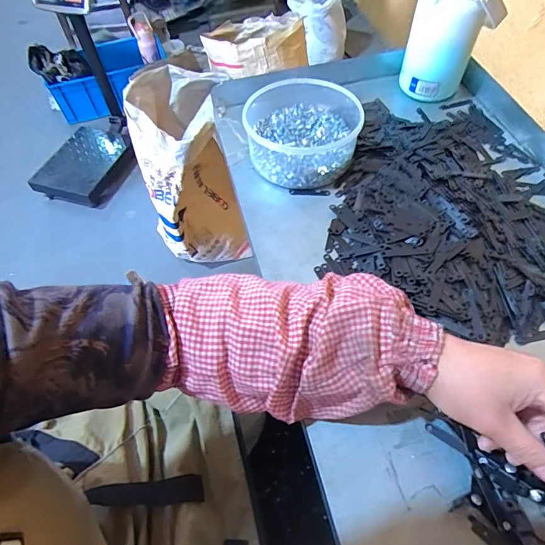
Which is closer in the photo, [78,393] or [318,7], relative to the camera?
[78,393]

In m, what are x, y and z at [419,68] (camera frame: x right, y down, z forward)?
(0.223, -0.309, 0.581)

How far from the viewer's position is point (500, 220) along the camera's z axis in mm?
432

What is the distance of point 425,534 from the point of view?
0.290 m

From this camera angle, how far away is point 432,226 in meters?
0.427

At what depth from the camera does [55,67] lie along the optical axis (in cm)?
176.5

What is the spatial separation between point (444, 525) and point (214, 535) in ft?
1.019

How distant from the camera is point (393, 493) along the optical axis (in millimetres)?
307

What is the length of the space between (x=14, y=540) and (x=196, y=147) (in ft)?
3.052

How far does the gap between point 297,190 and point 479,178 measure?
223mm

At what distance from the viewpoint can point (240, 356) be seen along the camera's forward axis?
0.309m

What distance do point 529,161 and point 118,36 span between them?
228.7cm

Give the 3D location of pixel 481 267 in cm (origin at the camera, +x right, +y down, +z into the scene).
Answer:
(21.8, -0.6, 40.1)

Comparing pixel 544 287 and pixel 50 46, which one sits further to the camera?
pixel 50 46

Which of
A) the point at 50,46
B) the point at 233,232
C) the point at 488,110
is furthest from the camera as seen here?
the point at 50,46

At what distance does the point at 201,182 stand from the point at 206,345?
107.6cm

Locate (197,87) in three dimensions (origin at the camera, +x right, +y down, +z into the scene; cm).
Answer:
(-23.2, -57.7, 119.5)

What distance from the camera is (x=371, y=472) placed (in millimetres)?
315

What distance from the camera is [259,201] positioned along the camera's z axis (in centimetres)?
49.2

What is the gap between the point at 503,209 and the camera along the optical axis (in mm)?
443

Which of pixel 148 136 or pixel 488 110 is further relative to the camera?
pixel 148 136

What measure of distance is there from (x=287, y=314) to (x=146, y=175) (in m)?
0.946

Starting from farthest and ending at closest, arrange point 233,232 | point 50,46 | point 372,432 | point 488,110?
point 50,46 > point 233,232 > point 488,110 > point 372,432
